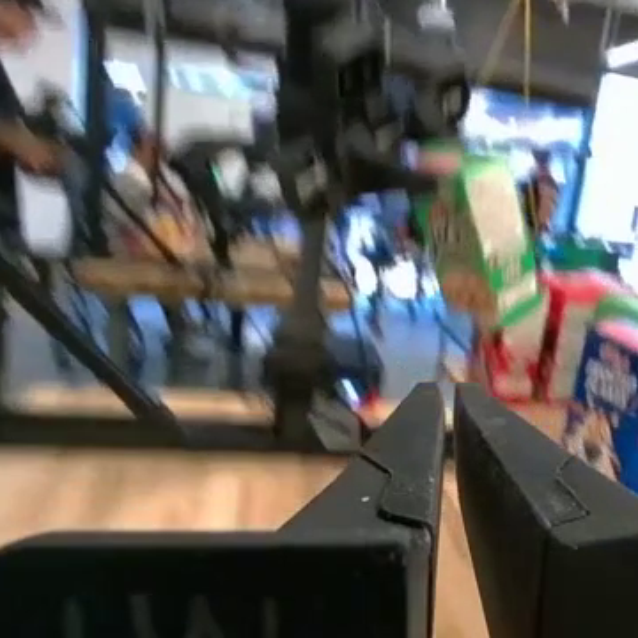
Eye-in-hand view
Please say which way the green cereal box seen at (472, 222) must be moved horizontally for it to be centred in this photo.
Left
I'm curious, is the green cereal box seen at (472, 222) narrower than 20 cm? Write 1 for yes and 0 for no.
1
